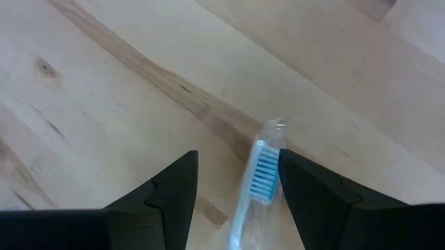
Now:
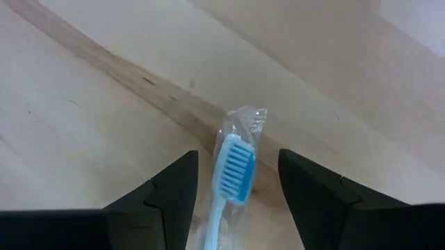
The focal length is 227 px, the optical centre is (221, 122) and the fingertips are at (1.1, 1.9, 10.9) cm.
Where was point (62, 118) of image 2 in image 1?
[108, 118]
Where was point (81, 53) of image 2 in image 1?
[128, 63]
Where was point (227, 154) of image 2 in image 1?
[258, 158]
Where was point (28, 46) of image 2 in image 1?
[85, 55]
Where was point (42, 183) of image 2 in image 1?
[88, 173]
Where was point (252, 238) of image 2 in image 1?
[281, 235]
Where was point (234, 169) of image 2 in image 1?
[264, 171]
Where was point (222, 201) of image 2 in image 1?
[249, 200]
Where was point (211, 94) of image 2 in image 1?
[241, 103]
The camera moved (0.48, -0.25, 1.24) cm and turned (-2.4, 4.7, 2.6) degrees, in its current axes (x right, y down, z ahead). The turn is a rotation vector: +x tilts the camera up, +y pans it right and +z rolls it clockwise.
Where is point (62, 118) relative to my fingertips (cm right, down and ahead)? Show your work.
Same point in image 1: (108, 118)
Lens distortion: small
Corrected for the turn = (108, 118) rotated by (2.4, -4.7, -2.6) degrees = (83, 114)
Disparity in x = 83 − 62 = 21 px
Pixels from centre = 83 − 221 = -138 px
Depth = (focal length × move right − pixels from centre × move ahead) ÷ disparity = (227 × 0.48 − (-138) × 1.24) ÷ 21 = (108.96 − (-171.12)) ÷ 21 = 280.08 ÷ 21 = 13.3 cm
Right of the camera ≈ -9.5 cm
Down from the camera ≈ -0.3 cm
Offset = (right, down, depth) − fingertips = (-9.5, -0.3, 13.3) − (1.1, 1.9, 10.9) = (-10.6, -2.2, 2.4) cm
Between the fingers? no
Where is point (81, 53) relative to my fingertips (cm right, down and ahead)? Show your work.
Same point in image 1: (128, 63)
Lens distortion: small
Corrected for the turn = (128, 63) rotated by (2.4, -4.7, -2.6) degrees = (101, 55)
Disparity in x = 101 − 81 = 20 px
Pixels from centre = 101 − 221 = -120 px
Depth = (focal length × move right − pixels from centre × move ahead) ÷ disparity = (227 × 0.48 − (-120) × 1.24) ÷ 20 = (108.96 − (-148.8)) ÷ 20 = 257.76 ÷ 20 = 12.9 cm
Right of the camera ≈ -8.1 cm
Down from the camera ≈ -4.0 cm
Offset = (right, down, depth) − fingertips = (-8.1, -4.0, 12.9) − (1.1, 1.9, 10.9) = (-9.2, -5.9, 2.0) cm
Between the fingers? no
